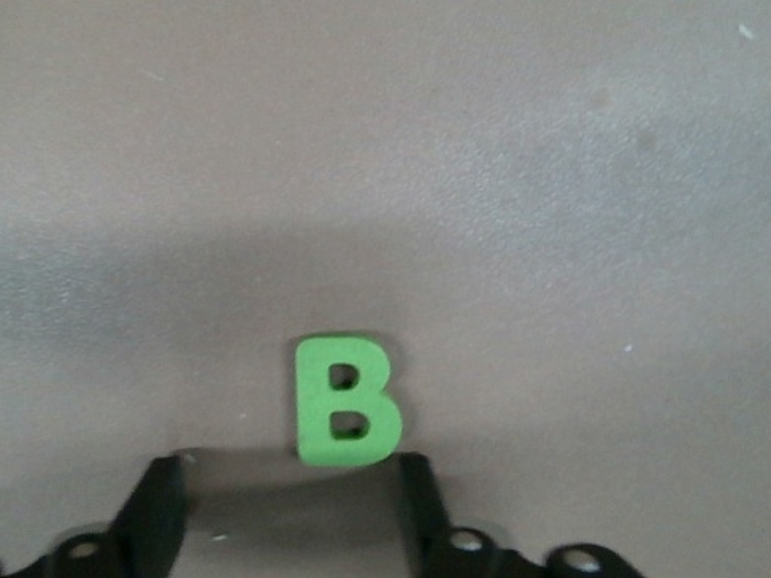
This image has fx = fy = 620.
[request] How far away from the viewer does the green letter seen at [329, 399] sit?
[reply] 14.8 cm
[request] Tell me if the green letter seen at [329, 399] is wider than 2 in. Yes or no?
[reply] no
